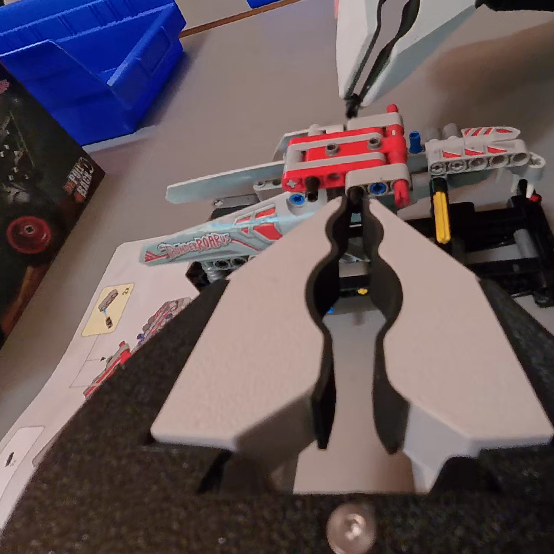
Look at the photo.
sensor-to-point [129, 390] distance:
7.9 cm
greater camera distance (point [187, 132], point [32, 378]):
point [187, 132]
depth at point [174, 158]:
38.9 cm
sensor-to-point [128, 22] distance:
54.1 cm
